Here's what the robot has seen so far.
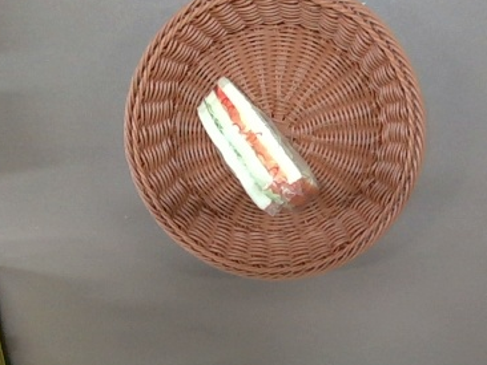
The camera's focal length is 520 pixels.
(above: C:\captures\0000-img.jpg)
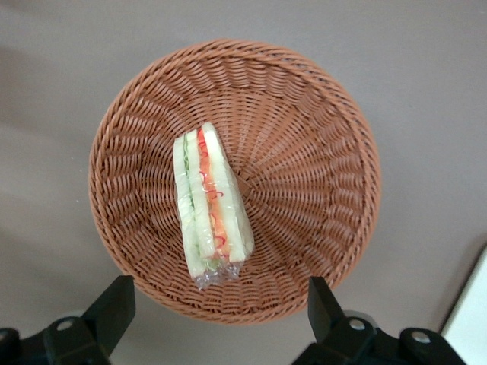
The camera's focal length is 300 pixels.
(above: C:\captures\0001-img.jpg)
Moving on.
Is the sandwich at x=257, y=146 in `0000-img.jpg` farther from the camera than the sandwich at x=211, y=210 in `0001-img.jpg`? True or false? true
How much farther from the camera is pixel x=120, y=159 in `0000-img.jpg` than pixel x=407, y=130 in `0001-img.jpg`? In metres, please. 0.251 m
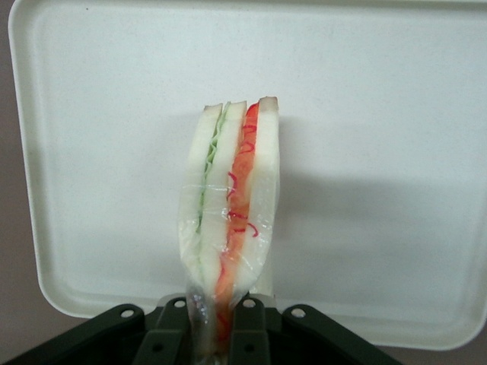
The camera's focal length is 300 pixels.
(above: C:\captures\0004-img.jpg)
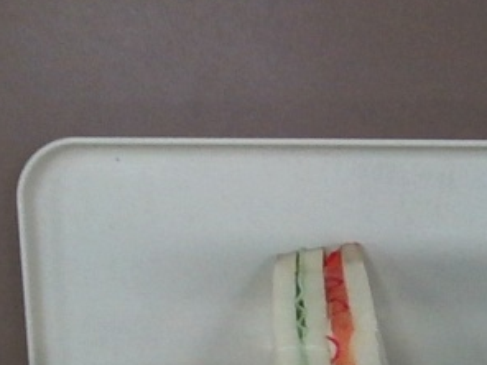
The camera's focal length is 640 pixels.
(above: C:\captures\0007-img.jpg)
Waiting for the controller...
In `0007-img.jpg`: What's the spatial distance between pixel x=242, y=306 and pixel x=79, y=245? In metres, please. 0.097 m
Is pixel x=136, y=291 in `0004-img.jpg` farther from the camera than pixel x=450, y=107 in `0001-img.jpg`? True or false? false
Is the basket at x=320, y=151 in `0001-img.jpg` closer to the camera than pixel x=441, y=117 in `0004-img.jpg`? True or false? false
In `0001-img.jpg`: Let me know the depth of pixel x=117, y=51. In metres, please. 0.319 m
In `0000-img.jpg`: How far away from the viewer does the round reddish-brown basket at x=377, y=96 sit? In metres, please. 0.527 m
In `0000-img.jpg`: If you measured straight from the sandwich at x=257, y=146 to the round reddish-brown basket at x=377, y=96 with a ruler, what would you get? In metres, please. 0.150 m
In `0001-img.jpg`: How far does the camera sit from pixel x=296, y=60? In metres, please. 0.264 m
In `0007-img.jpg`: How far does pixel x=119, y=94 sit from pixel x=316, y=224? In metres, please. 0.126 m
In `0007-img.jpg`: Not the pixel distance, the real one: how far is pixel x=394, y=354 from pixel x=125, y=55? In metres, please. 0.218 m
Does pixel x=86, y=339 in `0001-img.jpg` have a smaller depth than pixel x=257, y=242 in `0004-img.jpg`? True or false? true
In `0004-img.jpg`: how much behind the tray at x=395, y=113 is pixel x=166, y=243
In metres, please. 0.037 m
